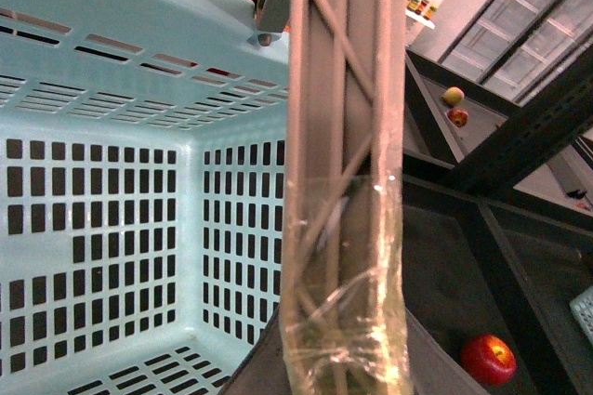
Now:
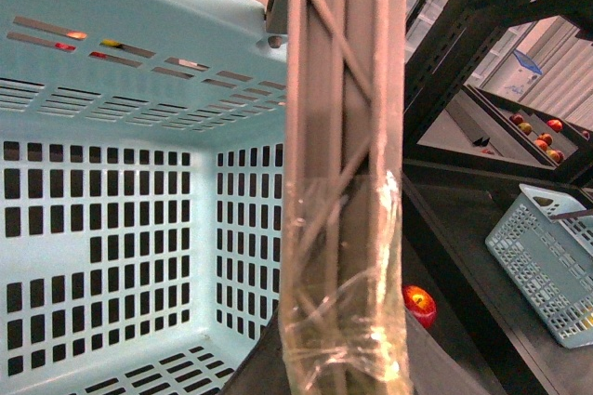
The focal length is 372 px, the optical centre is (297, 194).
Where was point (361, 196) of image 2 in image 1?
moved
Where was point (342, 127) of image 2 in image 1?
moved
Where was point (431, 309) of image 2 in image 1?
[511, 364]
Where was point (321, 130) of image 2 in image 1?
moved
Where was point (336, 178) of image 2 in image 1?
moved
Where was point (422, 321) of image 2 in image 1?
[499, 375]
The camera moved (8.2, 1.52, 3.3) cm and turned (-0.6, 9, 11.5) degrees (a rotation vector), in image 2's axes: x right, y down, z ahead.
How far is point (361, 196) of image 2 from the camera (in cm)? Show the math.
Same point in image 1: it moved, so can't triangulate
Estimated depth: about 7.2 cm
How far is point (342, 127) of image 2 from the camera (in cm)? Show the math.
Same point in image 1: it moved, so can't triangulate
Estimated depth: about 7.3 cm
